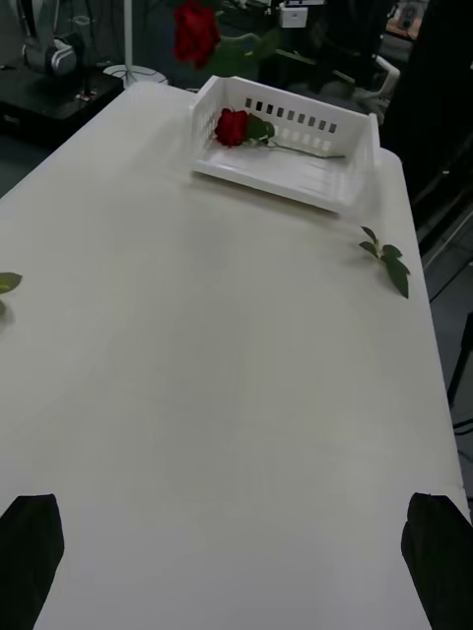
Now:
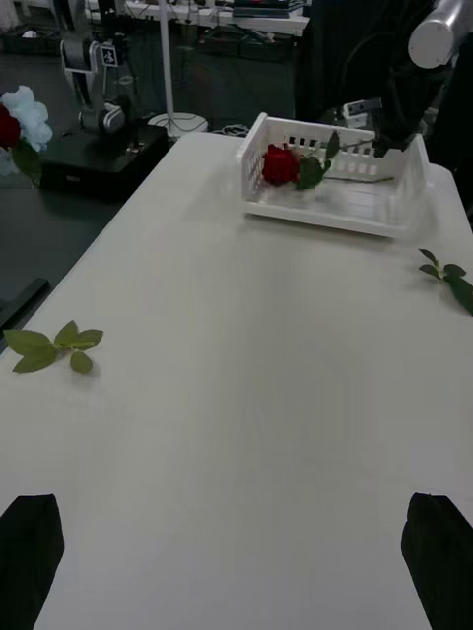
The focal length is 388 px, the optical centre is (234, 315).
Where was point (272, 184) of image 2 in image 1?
[224, 145]
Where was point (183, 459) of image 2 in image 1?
[100, 415]
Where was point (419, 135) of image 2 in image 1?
[373, 116]
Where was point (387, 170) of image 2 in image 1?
[340, 148]
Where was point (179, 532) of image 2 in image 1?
[88, 488]
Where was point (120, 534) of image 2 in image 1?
[21, 489]
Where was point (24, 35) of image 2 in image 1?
out of view
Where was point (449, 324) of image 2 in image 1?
[382, 301]
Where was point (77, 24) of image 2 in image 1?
out of view
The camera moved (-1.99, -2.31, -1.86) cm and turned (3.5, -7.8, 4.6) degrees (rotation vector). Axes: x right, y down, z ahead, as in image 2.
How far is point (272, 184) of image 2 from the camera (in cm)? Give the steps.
Same point in image 1: (224, 145)
Lens distortion: small
Without the rotation = (224, 145) rotated by (-3.5, 7.8, -4.6) degrees = (264, 171)
Shift in y = 171 - 184 = -13 px
Pixels from centre = 171 - 315 = -144 px
Depth = (focal length * move down - pixels from centre * move ahead) / shift = (388 * (-2.31) - (-144) * (-1.86)) / (-13) = (-896.28 - 267.84) / (-13) = -1164.12 / (-13) = 89.5 cm
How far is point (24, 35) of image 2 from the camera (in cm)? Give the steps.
Same point in image 1: out of view, so can't triangulate
Depth by eye ~ 417.2 cm
